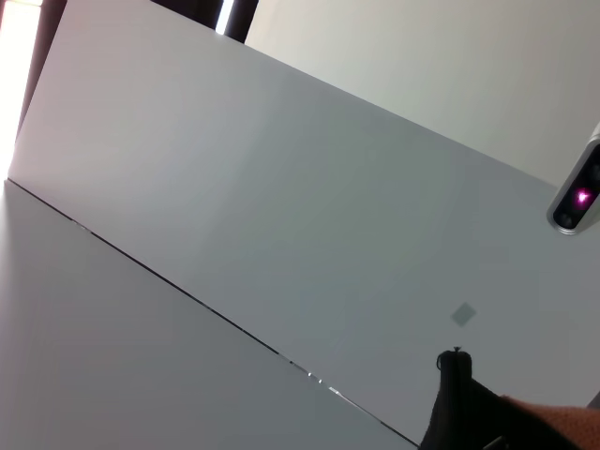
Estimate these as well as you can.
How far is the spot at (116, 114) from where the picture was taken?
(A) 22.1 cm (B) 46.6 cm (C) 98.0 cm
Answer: (C)
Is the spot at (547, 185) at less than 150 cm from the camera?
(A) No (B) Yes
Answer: (B)
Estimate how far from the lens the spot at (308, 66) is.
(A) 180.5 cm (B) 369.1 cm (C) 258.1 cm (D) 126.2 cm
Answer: (A)
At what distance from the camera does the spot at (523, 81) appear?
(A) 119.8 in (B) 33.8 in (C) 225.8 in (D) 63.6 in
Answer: (D)
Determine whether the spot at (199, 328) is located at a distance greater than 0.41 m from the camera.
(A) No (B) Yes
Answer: (B)
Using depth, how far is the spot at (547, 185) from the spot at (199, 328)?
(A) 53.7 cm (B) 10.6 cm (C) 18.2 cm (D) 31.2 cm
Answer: (A)
